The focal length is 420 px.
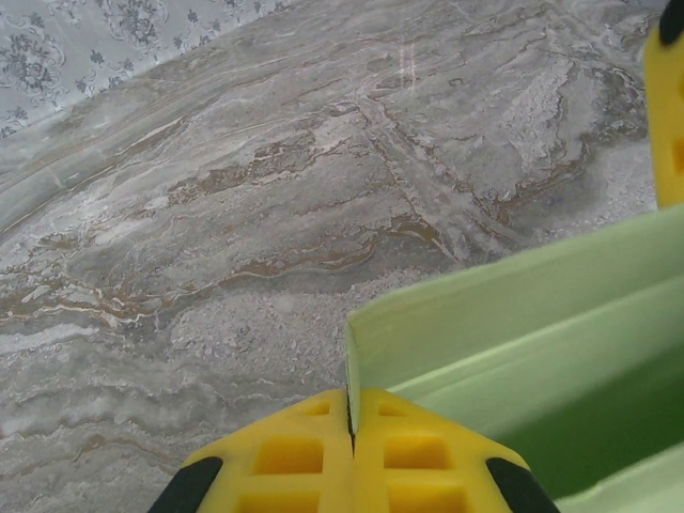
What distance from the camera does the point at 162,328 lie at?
234mm

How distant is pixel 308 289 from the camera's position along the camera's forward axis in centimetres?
24.3

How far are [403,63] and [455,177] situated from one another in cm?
16.8

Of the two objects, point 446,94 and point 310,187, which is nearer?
point 310,187

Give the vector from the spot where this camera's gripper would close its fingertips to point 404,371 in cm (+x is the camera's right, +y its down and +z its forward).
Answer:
(1.3, -0.7, 0.9)

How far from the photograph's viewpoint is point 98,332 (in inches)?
9.31

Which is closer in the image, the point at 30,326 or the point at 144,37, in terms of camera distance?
the point at 30,326

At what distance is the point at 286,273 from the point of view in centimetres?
25.2

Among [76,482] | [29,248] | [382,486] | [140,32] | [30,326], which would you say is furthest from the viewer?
[140,32]

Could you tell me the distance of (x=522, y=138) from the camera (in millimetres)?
312

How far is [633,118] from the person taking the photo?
12.46 inches

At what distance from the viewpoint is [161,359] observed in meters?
0.22

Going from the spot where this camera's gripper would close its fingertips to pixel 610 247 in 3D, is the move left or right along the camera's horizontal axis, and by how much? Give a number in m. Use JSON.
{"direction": "right", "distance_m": 0.062}

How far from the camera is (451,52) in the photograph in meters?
0.40

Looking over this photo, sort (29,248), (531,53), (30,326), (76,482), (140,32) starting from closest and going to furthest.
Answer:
1. (76,482)
2. (30,326)
3. (29,248)
4. (531,53)
5. (140,32)

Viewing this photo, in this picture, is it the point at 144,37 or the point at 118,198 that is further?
the point at 144,37

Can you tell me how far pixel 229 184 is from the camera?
308 mm

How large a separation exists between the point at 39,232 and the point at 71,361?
12.0cm

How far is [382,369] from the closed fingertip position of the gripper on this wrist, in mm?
12

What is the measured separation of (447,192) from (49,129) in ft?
1.17

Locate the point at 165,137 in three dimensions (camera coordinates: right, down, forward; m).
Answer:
(-0.154, -0.101, 0.353)

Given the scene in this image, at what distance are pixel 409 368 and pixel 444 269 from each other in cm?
14.9

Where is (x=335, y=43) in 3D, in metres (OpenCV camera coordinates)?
(-0.013, -0.223, 0.434)

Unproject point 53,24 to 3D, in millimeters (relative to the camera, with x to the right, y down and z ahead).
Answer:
(-275, -218, 389)

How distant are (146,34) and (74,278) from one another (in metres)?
0.32

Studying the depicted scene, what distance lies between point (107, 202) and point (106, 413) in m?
0.16

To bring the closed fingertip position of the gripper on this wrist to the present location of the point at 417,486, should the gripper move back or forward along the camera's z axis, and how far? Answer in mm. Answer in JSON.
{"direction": "back", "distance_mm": 36}
